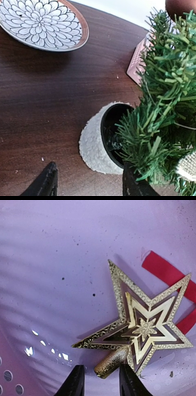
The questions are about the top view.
alignment offset from the tool axis to the round plate located at x=41, y=18:
left 10.7 cm / up 9.7 cm
the round plate located at x=41, y=18 camera depth:
30.8 cm
